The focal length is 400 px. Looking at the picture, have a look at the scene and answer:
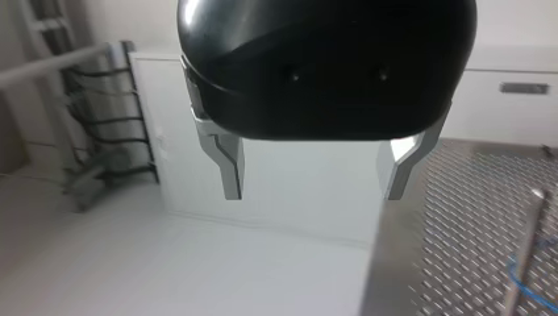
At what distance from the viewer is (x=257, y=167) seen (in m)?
1.559

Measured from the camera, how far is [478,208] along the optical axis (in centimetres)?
56.5

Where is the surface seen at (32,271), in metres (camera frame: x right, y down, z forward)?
(-0.951, 0.384, 1.516)

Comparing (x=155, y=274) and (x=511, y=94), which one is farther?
(x=155, y=274)

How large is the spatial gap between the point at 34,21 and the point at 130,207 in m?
0.862

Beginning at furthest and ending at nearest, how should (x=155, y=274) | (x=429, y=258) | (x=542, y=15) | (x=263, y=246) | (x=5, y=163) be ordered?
(x=5, y=163) → (x=263, y=246) → (x=155, y=274) → (x=542, y=15) → (x=429, y=258)

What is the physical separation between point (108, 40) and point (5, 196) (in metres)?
0.991

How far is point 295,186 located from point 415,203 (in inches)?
38.13

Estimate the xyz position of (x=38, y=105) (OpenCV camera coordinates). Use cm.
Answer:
(-129.8, -34.2, 212.8)

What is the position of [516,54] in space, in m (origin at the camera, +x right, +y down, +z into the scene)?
(0.663, -0.330, 1.142)

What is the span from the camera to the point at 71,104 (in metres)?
1.786

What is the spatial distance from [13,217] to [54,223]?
0.233 metres

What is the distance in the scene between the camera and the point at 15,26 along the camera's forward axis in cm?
153.5

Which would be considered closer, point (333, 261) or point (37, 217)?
point (333, 261)

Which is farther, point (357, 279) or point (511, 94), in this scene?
point (357, 279)

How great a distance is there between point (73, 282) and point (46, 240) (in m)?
0.353

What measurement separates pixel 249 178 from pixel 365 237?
1.671ft

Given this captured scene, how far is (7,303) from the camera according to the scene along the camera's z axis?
137.5cm

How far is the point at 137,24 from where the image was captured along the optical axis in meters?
1.702

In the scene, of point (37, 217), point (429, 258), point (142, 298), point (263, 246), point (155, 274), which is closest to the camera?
point (429, 258)

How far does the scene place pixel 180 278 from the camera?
1448 mm

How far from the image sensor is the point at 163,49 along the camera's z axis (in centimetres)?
155.3

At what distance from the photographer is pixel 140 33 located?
1.719 metres
